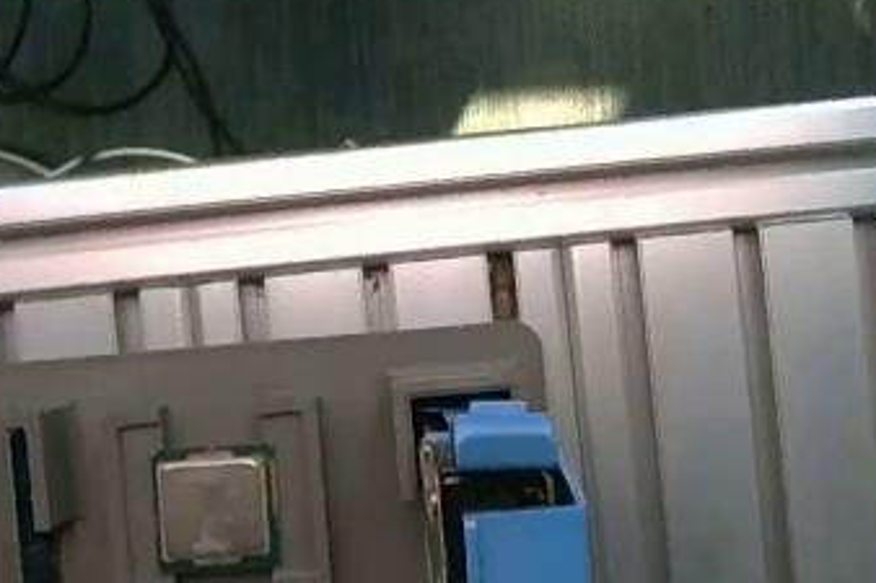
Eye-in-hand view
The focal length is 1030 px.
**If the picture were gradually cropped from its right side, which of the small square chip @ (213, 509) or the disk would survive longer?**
the small square chip

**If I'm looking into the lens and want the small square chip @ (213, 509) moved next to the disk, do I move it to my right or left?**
left

